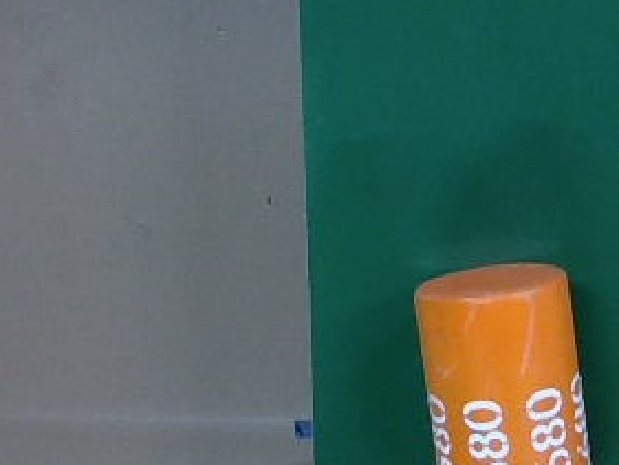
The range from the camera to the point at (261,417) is 42 centimeters.
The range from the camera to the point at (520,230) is 31 centimeters.
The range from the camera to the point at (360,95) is 31 centimeters.
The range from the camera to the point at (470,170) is 31 centimeters.
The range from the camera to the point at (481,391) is 29 centimeters.
